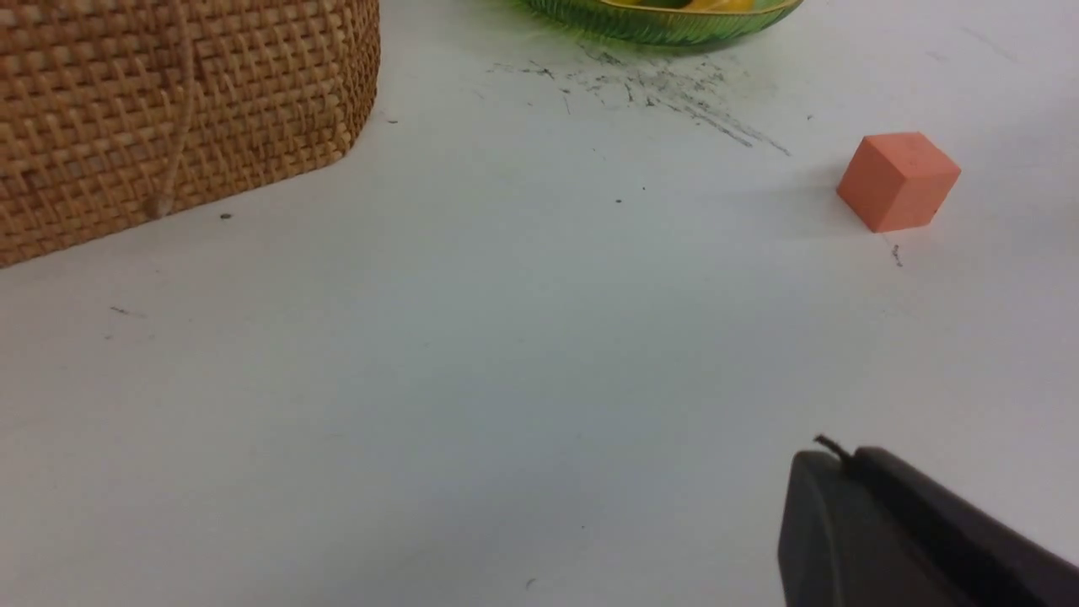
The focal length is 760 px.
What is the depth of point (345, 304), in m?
0.293
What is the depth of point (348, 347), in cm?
27.8
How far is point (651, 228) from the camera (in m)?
0.368
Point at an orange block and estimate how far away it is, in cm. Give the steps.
Position in the image: (900, 175)
Opposite edges: (867, 225), (925, 136)
Size in the image = √((925 − 867)² + (225 − 136)²) = 106 px
Real size ≈ 5.2 cm
Depth = focal length × real size / size in the image = 760 × 5.2 / 106 = 37.3 cm
